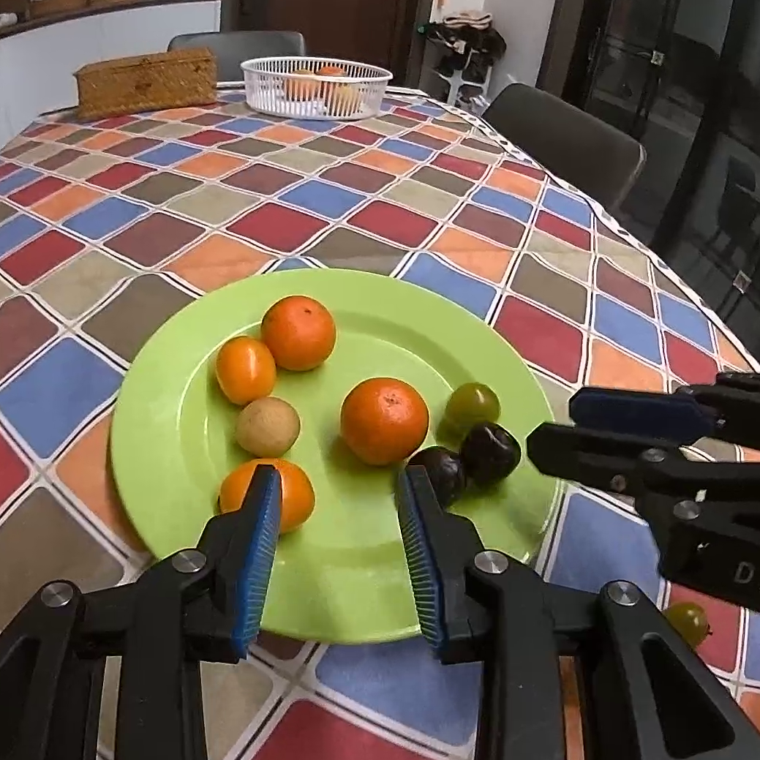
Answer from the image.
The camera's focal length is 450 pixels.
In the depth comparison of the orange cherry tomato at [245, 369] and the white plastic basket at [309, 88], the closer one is the orange cherry tomato.
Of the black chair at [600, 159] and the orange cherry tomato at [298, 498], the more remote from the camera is the black chair.
